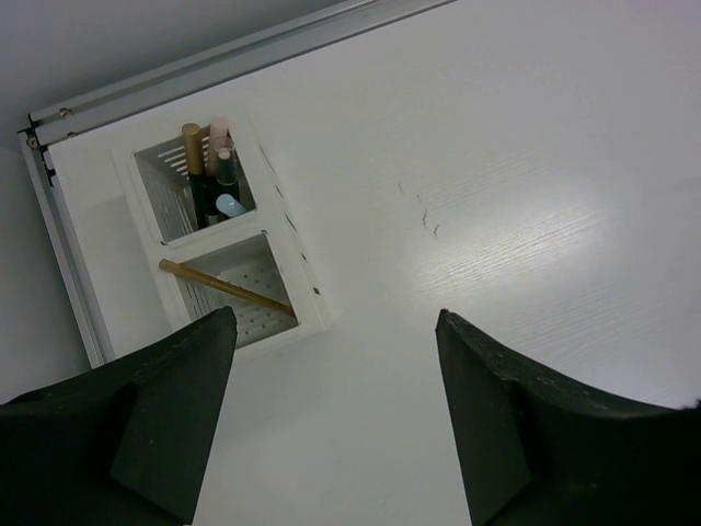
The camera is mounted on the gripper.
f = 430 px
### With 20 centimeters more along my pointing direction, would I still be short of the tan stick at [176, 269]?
no

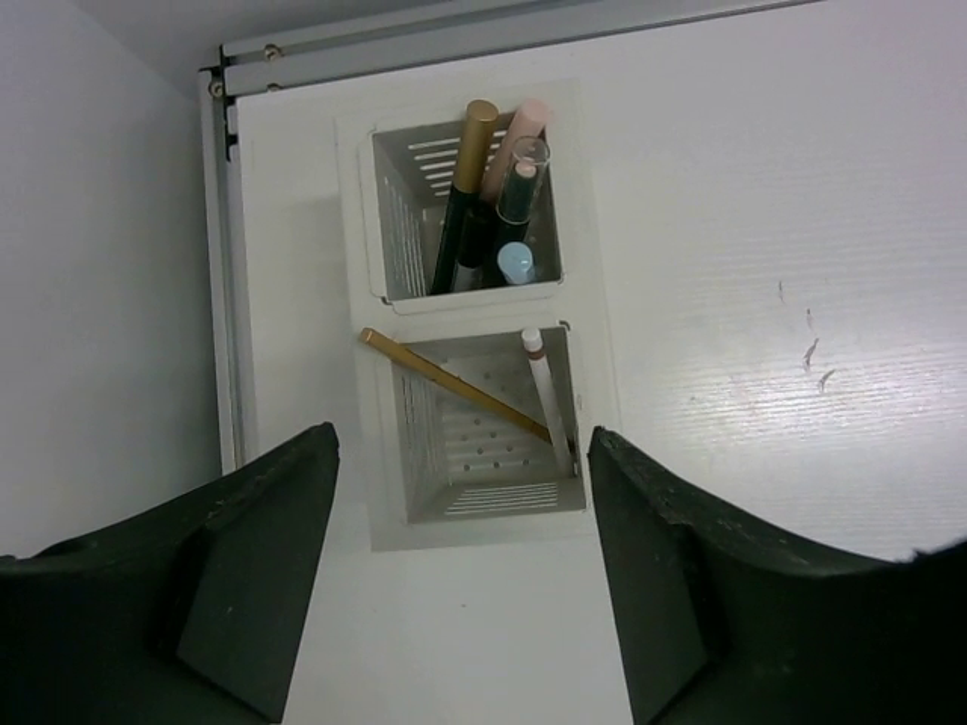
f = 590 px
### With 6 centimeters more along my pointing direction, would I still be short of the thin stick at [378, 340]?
yes

